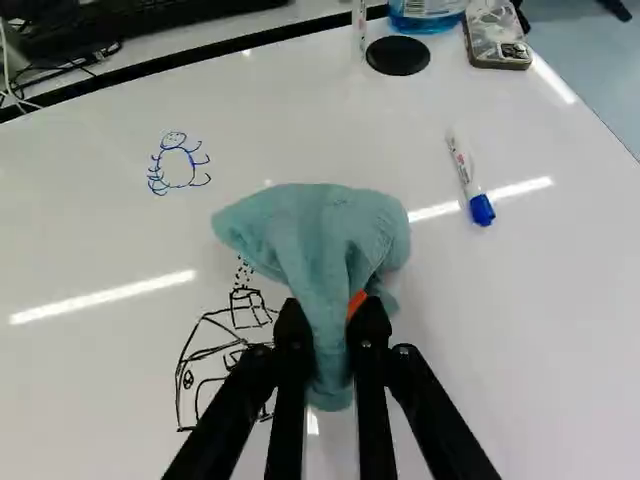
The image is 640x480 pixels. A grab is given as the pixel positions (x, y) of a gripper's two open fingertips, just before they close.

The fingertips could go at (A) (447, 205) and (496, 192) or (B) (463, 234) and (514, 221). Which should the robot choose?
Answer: A

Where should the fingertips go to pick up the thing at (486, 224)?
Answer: [[448, 175], [480, 174]]

